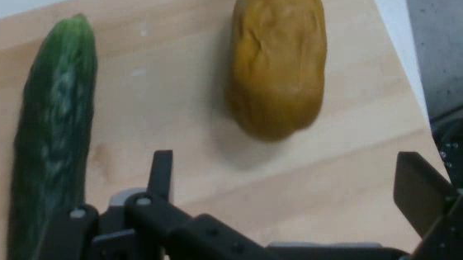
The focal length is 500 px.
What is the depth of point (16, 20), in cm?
31.3
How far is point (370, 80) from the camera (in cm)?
31.0
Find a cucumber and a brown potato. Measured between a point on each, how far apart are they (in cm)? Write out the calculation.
Cucumber: pixel (54, 133), depth ~ 25.2 cm
Brown potato: pixel (277, 52), depth ~ 25.8 cm
Difference in the image plane ~ 12.1 cm
Depth difference = 25.8 - 25.2 = 0.6 cm
Total distance = sqrt(difference in the image plane**2 + depth difference**2) = sqrt(12.1**2 + 0.6**2) = 12.1 cm
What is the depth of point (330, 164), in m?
0.297
